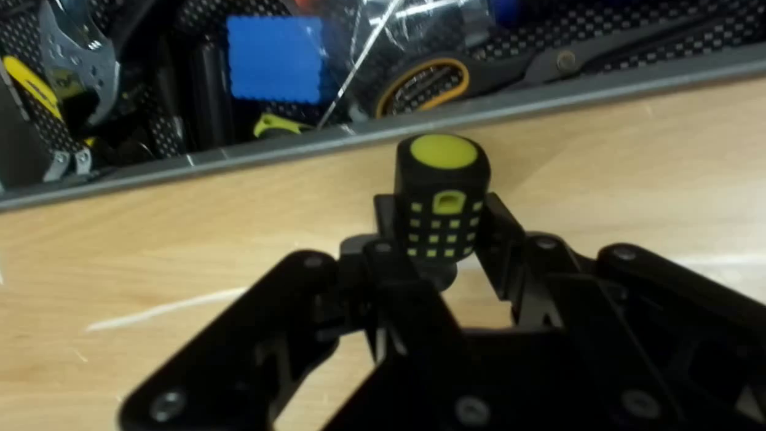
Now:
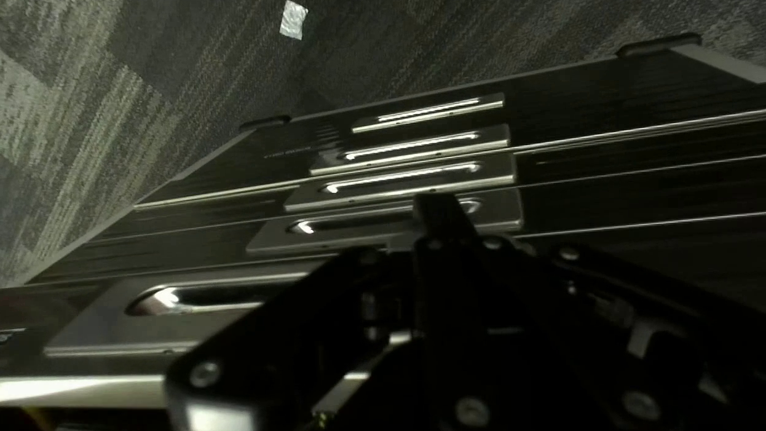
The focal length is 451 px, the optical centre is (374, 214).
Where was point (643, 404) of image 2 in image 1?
on the gripper
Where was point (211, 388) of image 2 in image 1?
on the gripper
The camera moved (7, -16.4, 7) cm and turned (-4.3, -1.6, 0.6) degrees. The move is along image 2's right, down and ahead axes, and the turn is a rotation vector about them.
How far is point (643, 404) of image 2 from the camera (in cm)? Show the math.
Same point in image 1: it moves with the camera, so can't triangulate
Depth ≈ 6.9 cm
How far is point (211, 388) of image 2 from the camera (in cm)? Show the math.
Same point in image 1: it moves with the camera, so can't triangulate
Depth ≈ 7.9 cm
